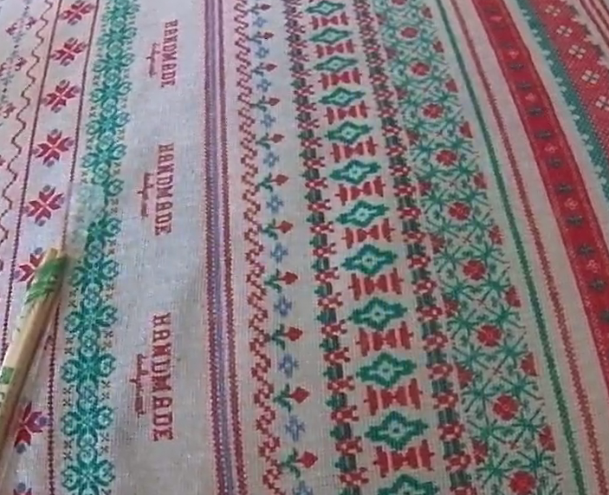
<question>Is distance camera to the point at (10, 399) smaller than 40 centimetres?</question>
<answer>yes</answer>
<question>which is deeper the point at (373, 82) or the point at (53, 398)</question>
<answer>I'd go with the point at (373, 82).</answer>
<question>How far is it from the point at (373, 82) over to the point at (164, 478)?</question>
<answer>I'd say 16.1 centimetres.</answer>
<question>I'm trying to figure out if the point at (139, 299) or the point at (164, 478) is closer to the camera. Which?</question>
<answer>Going with the point at (164, 478).</answer>
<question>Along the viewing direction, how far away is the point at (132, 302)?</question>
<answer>Approximately 20.6 centimetres.</answer>
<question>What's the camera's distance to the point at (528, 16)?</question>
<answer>Estimated at 25.3 centimetres.</answer>
